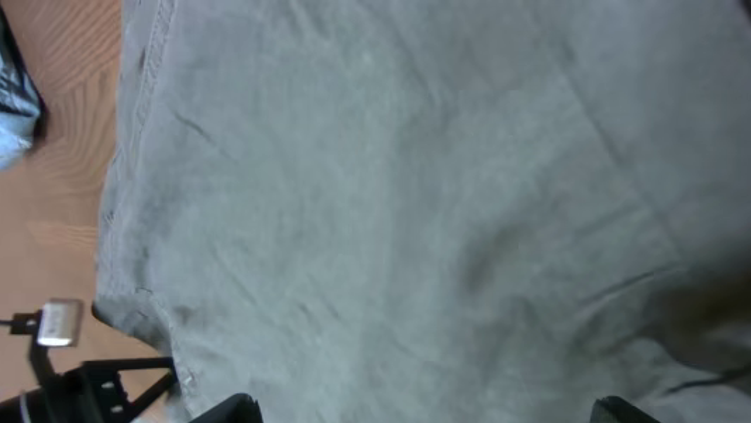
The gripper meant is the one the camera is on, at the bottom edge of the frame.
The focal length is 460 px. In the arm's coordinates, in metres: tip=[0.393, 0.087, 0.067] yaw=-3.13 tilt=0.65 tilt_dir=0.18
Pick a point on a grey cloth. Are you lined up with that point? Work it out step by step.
Grey cloth: pixel (426, 133)
Where the gripper would land if lowered straight down: (559, 272)
Offset right in the picture ≈ -0.054 m
Offset up in the picture ≈ 0.035 m
Picture right, in the arm's axes = (cos(yaw), sin(yaw)) = (cos(-3.13), sin(-3.13)) = (-1.000, -0.012)
Picture up, in the arm's axes = (-sin(yaw), cos(yaw)) = (0.012, -1.000)
Move = offset right · picture right + offset up · picture up = -0.054 · (-1.000, -0.012) + 0.035 · (0.012, -1.000) = (0.054, -0.034) m
Target = tip + move = (0.393, 0.087) + (0.054, -0.034) = (0.447, 0.053) m
Length of the move = √(0.054² + (-0.034)²) = 0.064 m
Lined up (within 0.02 m)? 0.064 ≥ 0.02, so no
